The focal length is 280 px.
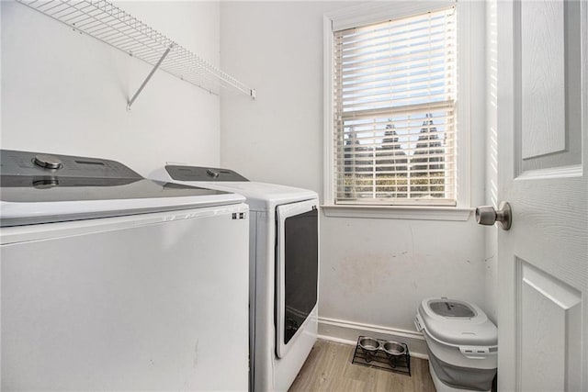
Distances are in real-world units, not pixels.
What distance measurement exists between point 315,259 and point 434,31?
158cm

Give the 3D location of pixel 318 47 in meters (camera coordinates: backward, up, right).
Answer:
(-2.02, 1.06, 0.17)

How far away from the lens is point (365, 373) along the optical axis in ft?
5.38

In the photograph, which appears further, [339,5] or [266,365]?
[339,5]

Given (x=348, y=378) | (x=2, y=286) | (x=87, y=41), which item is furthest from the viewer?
(x=348, y=378)

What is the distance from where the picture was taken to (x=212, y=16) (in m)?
2.22

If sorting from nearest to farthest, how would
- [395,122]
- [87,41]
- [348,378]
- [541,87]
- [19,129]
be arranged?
[541,87] → [19,129] → [87,41] → [348,378] → [395,122]

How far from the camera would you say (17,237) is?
43 cm

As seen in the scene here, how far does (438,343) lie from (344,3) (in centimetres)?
213

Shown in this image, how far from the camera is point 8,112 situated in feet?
3.52

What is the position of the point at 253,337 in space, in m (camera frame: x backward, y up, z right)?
(-1.18, -0.59, -0.17)

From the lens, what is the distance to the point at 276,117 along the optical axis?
2160 millimetres

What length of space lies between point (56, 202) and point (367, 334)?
191cm

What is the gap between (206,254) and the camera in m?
0.82

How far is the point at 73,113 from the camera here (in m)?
1.28

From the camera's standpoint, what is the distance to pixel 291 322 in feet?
4.49

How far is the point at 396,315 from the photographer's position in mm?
1864

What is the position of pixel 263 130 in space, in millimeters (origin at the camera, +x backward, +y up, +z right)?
(-2201, 505, -238)

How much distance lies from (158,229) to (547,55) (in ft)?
2.98

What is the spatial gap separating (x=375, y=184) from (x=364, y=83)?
2.30 ft

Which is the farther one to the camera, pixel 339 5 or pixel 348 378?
pixel 339 5

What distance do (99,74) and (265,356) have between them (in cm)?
152

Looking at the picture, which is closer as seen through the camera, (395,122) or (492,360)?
(492,360)
